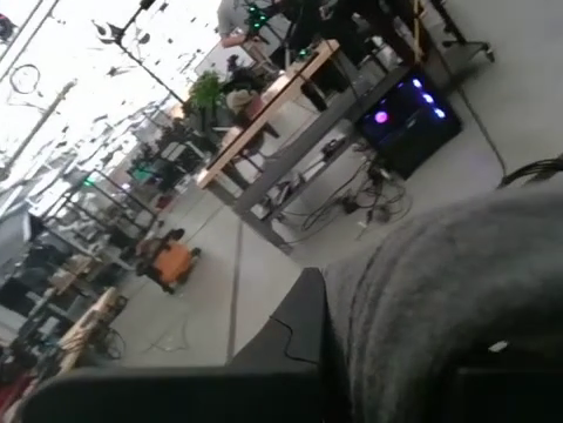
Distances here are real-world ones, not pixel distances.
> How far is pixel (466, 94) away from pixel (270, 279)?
1.74 m
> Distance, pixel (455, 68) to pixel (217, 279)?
2.44 m
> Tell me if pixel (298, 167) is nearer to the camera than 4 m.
yes
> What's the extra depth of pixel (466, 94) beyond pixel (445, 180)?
0.40 m
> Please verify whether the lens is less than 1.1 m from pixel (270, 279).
no
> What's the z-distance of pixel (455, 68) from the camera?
2.42 m
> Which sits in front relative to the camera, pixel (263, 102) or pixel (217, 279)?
pixel (263, 102)
